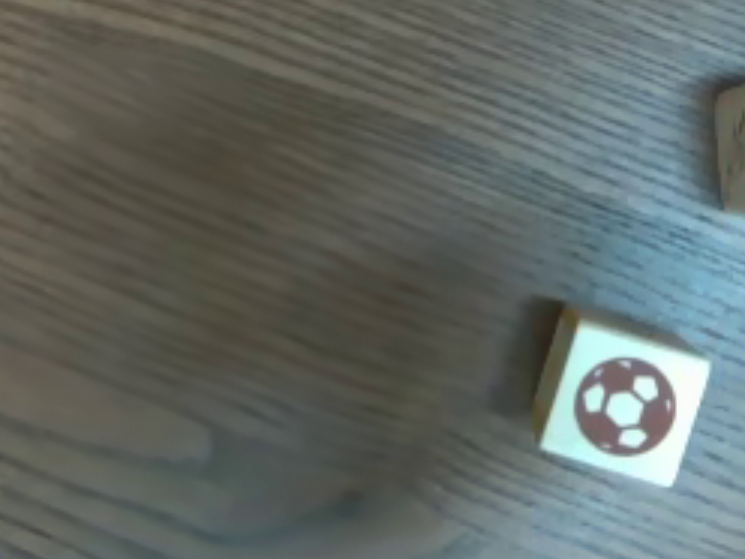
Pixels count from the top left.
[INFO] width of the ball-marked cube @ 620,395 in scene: 33 mm.
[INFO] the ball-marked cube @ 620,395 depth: 211 mm.
